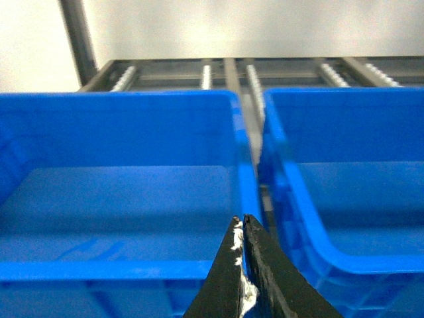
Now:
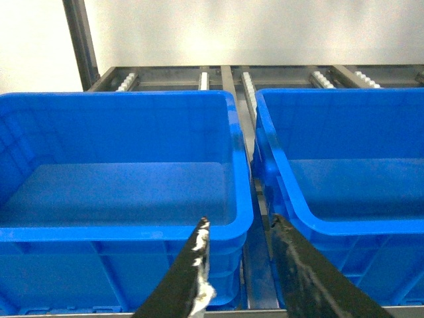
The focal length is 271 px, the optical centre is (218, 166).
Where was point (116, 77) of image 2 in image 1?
[115, 71]
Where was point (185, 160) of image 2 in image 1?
[186, 164]
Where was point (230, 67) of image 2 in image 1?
[234, 59]
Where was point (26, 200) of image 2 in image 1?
[18, 208]
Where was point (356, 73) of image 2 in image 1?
[366, 65]
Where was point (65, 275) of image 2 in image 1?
[52, 308]
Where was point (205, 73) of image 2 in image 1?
[207, 66]
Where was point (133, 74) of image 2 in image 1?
[133, 67]
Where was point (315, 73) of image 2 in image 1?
[322, 65]
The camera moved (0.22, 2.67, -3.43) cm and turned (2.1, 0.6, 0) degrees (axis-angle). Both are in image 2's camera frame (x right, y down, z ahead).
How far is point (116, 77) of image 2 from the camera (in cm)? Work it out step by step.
In image 1: (115, 71)
Lens distortion: small
Without the rotation = (115, 71) rotated by (-2.1, -0.6, 0) degrees = (113, 82)
Disparity in y = 82 - 77 = 5 px, too small to triangulate
Estimated depth ≈ 100.6 cm
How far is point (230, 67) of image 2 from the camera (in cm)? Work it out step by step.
In image 1: (234, 59)
Lens distortion: small
Without the rotation = (234, 59) rotated by (-2.1, -0.6, 0) degrees = (231, 70)
Disparity in y = 70 - 67 = 3 px, too small to triangulate
Estimated depth ≈ 104.2 cm
